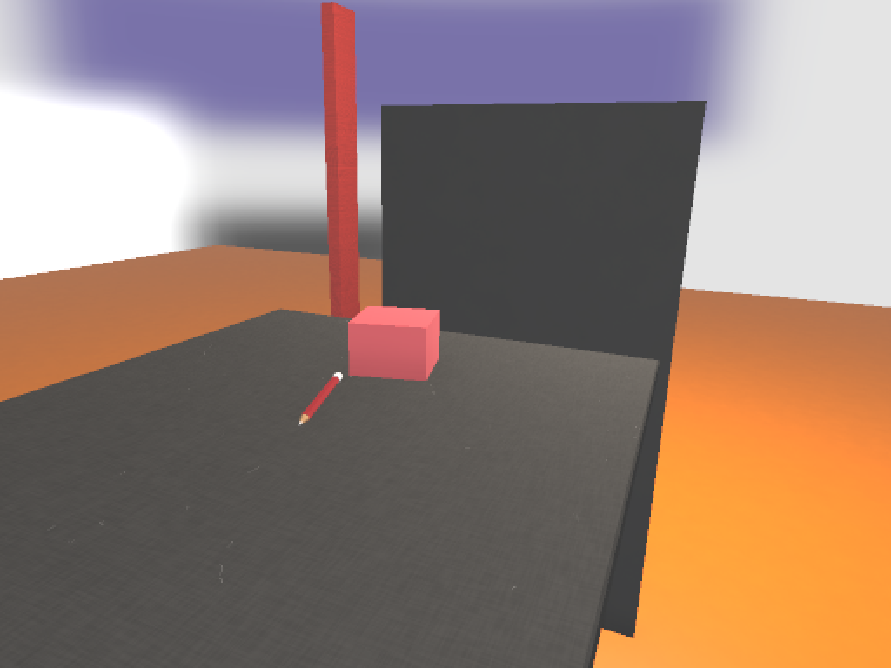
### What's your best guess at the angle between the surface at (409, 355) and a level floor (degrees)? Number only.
90

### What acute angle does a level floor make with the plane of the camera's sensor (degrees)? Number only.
74

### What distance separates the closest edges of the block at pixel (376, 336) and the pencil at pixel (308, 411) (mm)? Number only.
16

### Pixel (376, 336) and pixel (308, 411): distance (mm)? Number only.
128

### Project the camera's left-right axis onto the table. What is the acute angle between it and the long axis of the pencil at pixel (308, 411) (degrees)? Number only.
84

